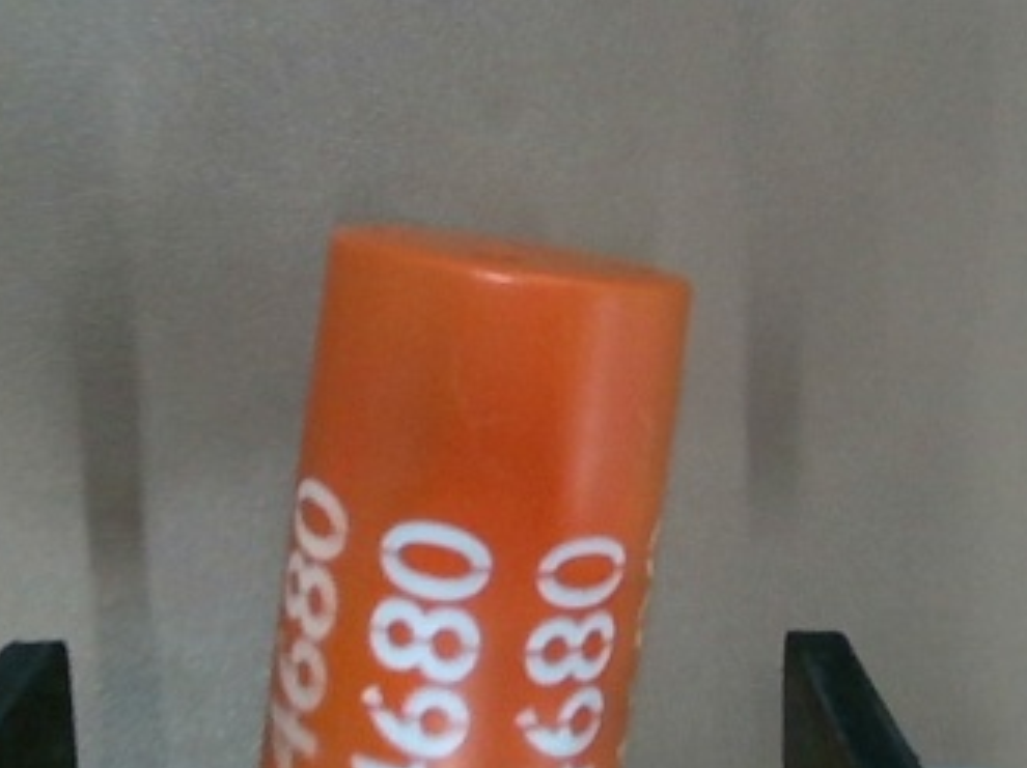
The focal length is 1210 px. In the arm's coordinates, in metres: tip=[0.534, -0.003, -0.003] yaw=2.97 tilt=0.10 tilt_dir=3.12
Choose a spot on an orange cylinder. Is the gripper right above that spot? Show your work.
Orange cylinder: at (471, 598)
Going straight down, the gripper lands at: (435, 665)
Gap right in the image ≈ 0.003 m
Gap up in the image ≈ 0.022 m
Image right, in the arm's axes = (cos(yaw), sin(yaw)) = (cos(2.97), sin(2.97)) = (-0.985, 0.171)
Image up, in the arm's axes = (-sin(yaw), cos(yaw)) = (-0.171, -0.985)
Move = gap right * image right + gap up * image up = 0.003 * (-0.985, 0.171) + 0.022 * (-0.171, -0.985) = (-0.007, -0.021) m
Goal = tip + move = (0.534, -0.003) + (-0.007, -0.021) = (0.527, -0.024) m
Distance to move = sqrt((-0.007)^2 + (-0.021)^2) = 0.022 m
Lined up (within 0.02 m)? 0.022 >= 0.02, so no
